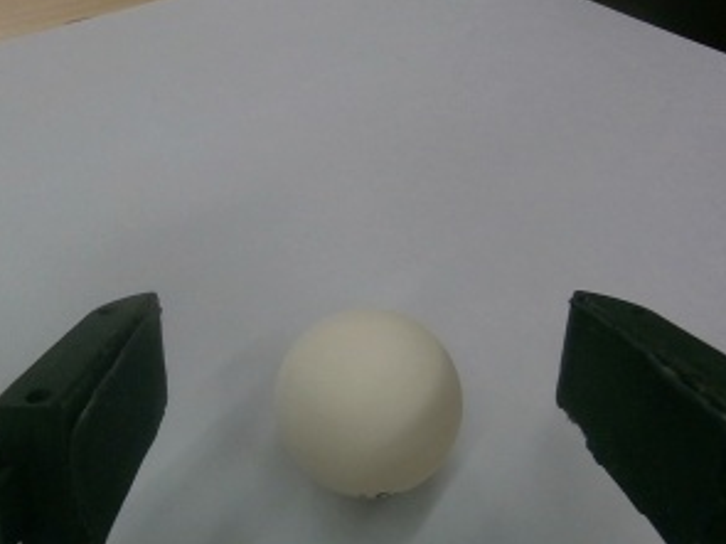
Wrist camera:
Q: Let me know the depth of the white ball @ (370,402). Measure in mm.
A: It's about 101mm away.
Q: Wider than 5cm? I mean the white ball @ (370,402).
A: nope
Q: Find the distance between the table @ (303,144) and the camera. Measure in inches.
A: Maybe 8.2in.
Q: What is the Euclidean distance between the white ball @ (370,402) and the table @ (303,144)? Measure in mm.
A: About 133mm, straight-line.
